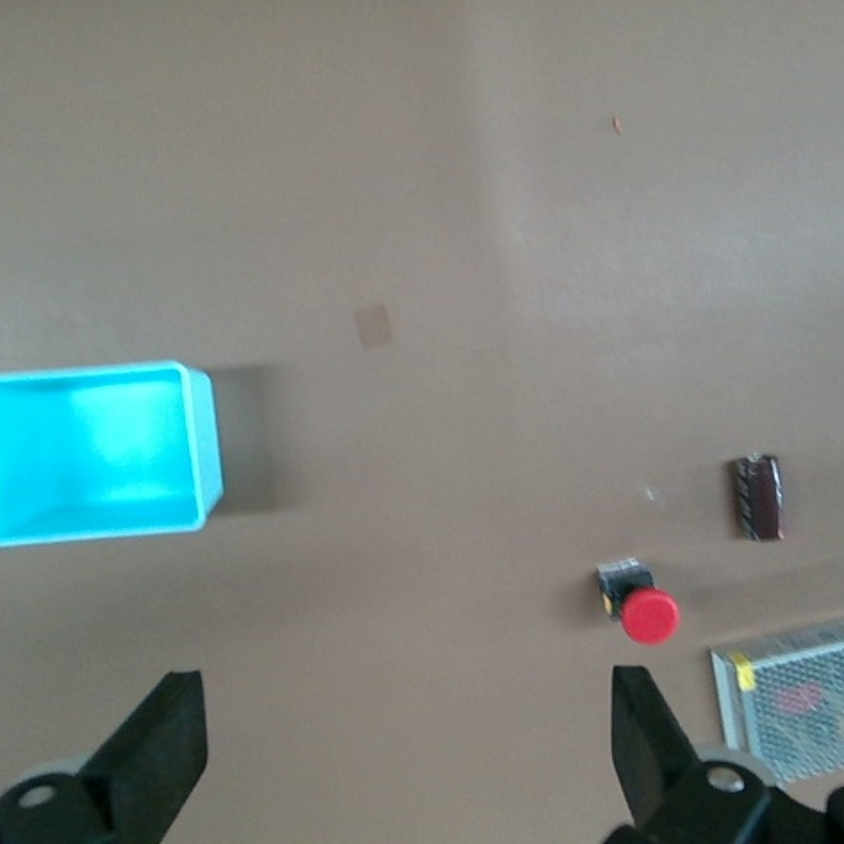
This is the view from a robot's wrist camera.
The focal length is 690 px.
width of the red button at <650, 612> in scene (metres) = 0.038
